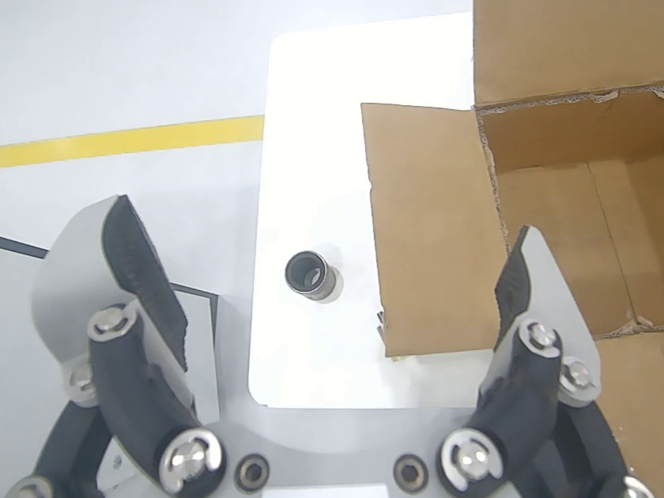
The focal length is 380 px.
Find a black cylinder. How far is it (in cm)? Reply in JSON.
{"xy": [310, 275], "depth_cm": 44.3}
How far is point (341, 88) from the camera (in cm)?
60.6
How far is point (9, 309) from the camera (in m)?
0.464
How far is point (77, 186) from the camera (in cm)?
131.7
